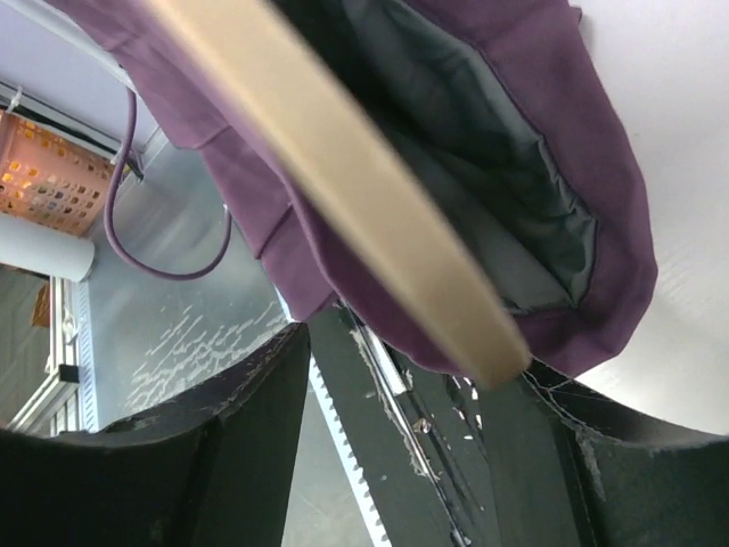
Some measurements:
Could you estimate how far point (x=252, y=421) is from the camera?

9.2 cm

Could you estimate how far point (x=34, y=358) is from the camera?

301.0 cm

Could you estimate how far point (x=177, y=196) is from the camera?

70.9 cm

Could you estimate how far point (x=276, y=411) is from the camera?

10.9 cm

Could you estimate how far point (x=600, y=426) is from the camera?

7.0 cm

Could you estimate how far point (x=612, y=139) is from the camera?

14.3 cm

